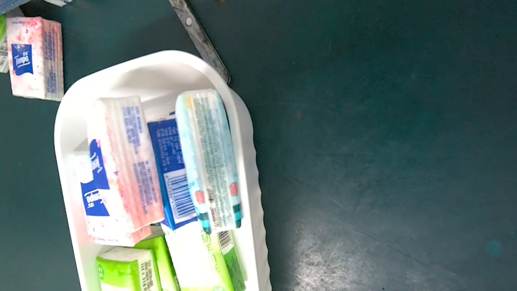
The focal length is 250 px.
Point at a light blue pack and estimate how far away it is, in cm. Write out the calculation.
Pixel: (204, 131)
Edge pixels: (185, 165), (234, 156)
Span in the image = √((234 - 185)² + (165 - 156)²) = 50 px
Real span ≈ 2.8 cm
Depth = focal length × real span / span in the image = 250 × 2.8 / 50 = 14.0 cm
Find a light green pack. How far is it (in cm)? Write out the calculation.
Pixel: (204, 257)
Edge pixels: (176, 273), (236, 255)
Span in the image = √((236 - 176)² + (273 - 255)²) = 63 px
Real span ≈ 5.3 cm
Depth = focal length × real span / span in the image = 250 × 5.3 / 63 = 21.0 cm
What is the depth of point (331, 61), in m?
0.185
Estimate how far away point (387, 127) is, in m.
0.177
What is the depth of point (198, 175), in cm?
14.1
